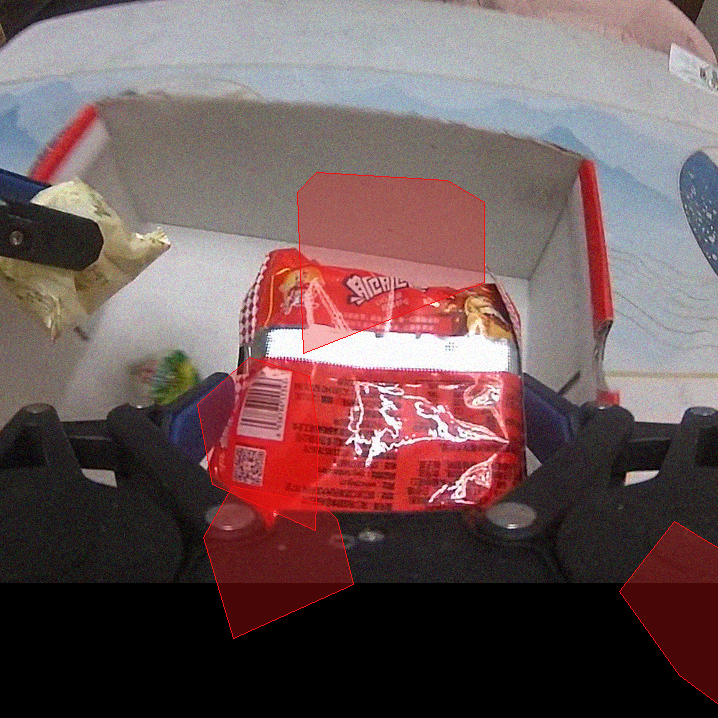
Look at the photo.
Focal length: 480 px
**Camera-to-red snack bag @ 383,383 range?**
The camera is 0.117 m from the red snack bag @ 383,383.

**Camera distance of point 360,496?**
Close to 0.106 m.

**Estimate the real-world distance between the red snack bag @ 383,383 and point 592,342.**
It comes to 0.099 m.

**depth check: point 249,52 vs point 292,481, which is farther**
Point 249,52 is more distant.

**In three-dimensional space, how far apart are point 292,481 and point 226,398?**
0.028 m

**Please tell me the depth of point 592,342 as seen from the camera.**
About 0.169 m from the camera.

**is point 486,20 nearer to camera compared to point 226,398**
No

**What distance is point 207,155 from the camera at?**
Approximately 0.258 m.

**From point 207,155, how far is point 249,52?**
They're about 0.253 m apart.

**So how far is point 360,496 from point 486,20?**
approx 0.559 m

